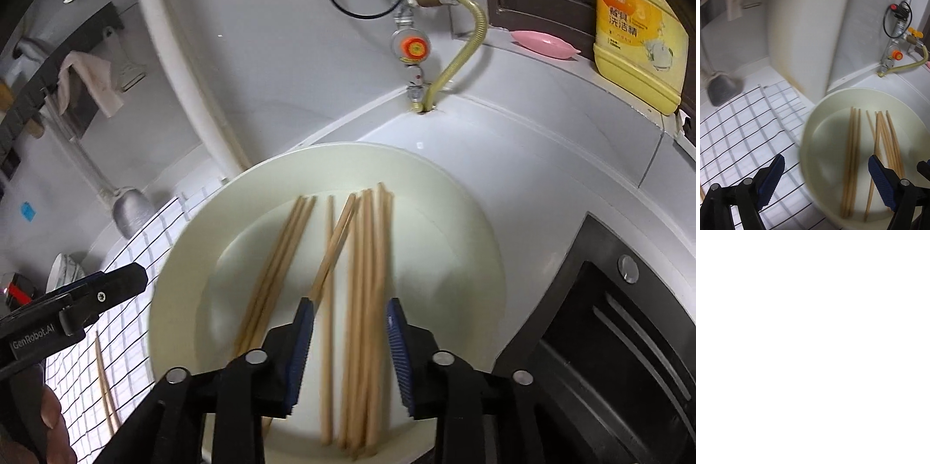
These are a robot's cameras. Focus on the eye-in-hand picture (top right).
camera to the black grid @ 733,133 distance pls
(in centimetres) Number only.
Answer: 26.7
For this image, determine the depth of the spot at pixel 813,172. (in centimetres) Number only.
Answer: 21.1
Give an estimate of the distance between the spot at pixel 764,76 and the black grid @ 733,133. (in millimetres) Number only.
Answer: 221
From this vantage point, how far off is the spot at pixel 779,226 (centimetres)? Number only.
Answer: 16.1
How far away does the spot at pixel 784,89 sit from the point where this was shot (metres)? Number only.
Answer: 0.343
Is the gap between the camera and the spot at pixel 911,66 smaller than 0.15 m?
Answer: No.
